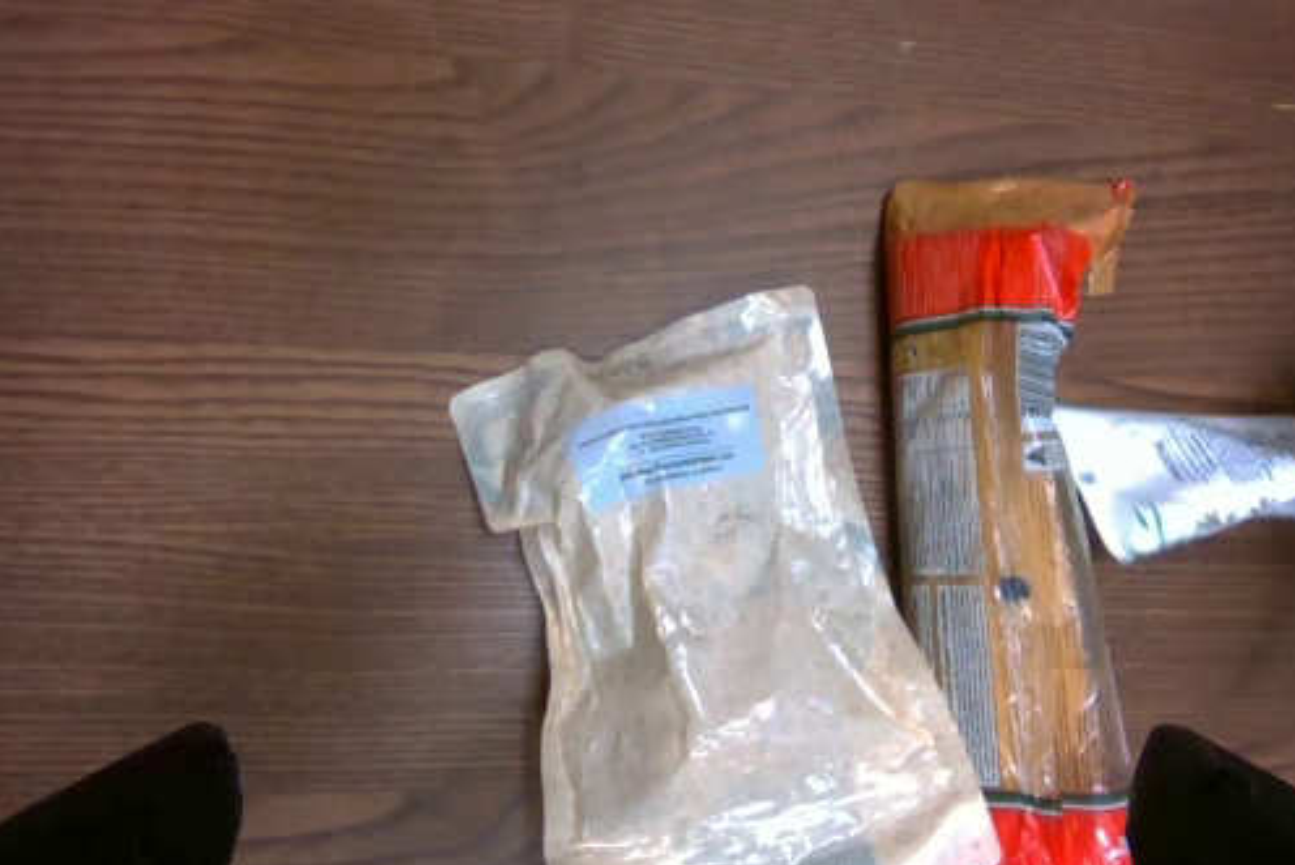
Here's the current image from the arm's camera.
What does the label at <680, 440> measure across? Give it in cm. Format: JSON Answer: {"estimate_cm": 3.2}
From the image, estimate how long the label at <680, 440> really is. Give it in cm. Format: JSON Answer: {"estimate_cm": 7.2}
From where this photo was taken, how far away is the label at <680, 440>? Give it in cm. Format: JSON Answer: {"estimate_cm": 30.8}
What's the distance to the black barcode at <1040, 335> from the camera position? Give it in cm. Format: JSON Answer: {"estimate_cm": 30.9}
